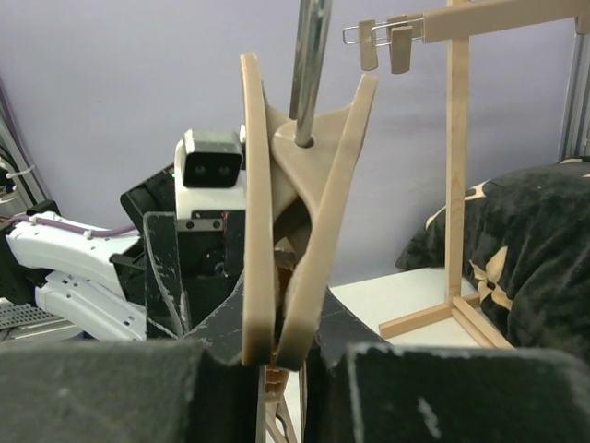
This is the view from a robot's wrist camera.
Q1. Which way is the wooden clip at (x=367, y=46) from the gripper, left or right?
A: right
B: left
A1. A: right

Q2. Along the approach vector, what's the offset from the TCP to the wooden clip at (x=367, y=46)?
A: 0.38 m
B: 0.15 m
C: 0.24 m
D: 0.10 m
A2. A: 0.38 m

